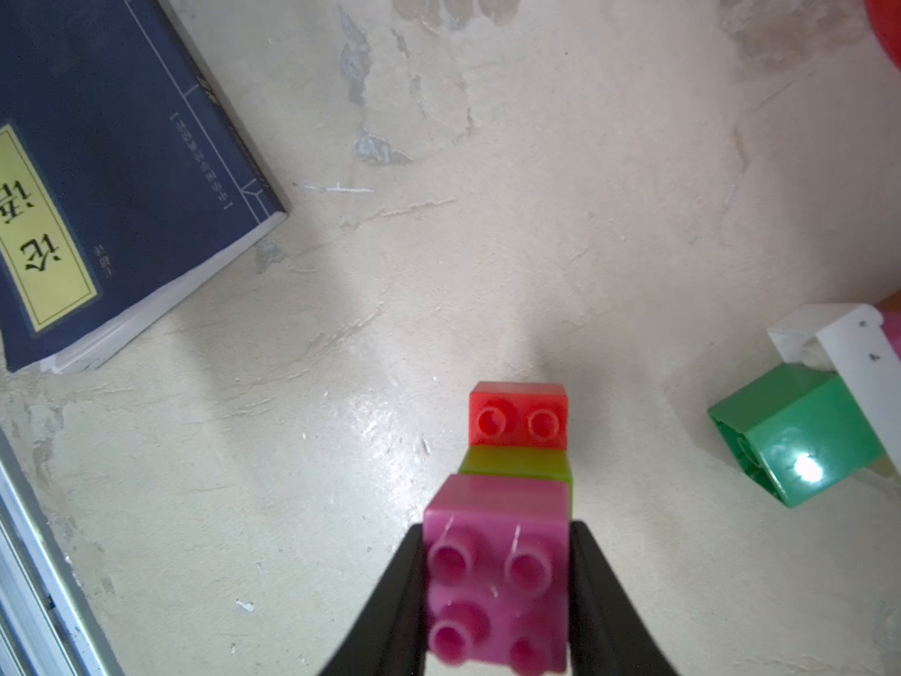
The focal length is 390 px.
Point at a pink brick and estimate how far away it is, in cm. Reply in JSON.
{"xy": [496, 526], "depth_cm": 8.3}
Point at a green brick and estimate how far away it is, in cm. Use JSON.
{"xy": [798, 433], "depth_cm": 14.0}
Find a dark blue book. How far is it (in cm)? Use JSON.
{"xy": [114, 195], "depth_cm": 18.1}
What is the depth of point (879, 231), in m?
0.164
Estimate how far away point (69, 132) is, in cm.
18.2
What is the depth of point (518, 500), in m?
0.090
